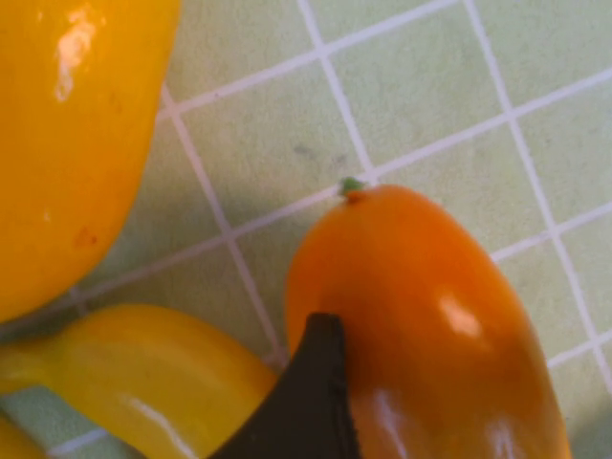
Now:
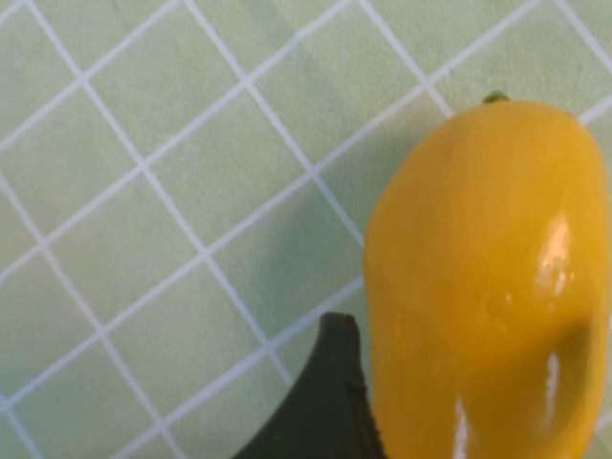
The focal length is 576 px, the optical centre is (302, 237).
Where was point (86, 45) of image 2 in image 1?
out of view
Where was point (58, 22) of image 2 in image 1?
out of view
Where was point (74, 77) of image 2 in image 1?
out of view
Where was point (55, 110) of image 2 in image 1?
out of view
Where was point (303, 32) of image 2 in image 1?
out of view
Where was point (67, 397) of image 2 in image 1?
out of view
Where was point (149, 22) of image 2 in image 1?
out of view
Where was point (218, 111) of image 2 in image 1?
out of view
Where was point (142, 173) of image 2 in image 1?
out of view
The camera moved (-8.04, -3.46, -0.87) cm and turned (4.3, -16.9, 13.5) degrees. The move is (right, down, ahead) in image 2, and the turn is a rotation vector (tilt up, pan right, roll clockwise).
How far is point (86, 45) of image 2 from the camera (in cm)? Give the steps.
Same point in image 1: out of view, so can't triangulate
Depth ≈ 22.4 cm
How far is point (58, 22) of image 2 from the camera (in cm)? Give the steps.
Same point in image 1: out of view, so can't triangulate
Depth ≈ 22.7 cm
